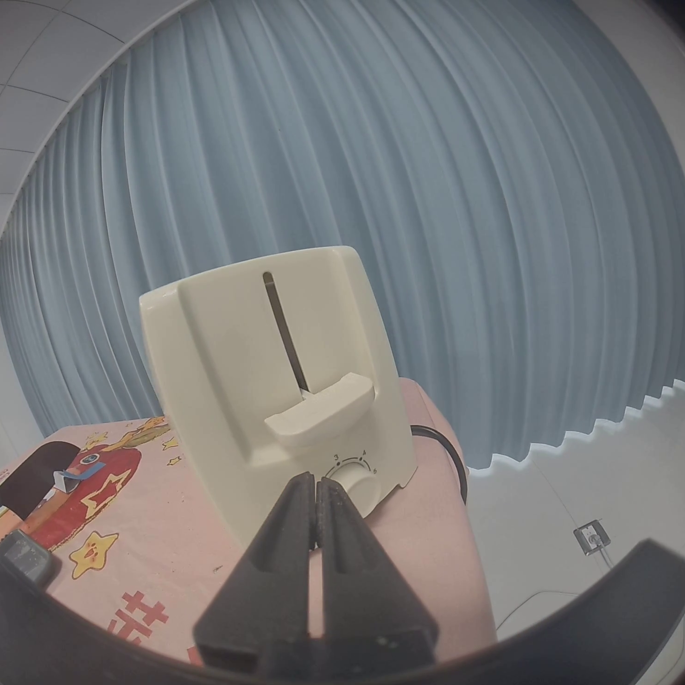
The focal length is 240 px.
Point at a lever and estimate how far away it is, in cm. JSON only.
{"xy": [319, 413], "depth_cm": 9.5}
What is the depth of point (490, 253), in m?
0.650
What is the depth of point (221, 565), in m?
0.116
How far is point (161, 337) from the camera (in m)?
0.079
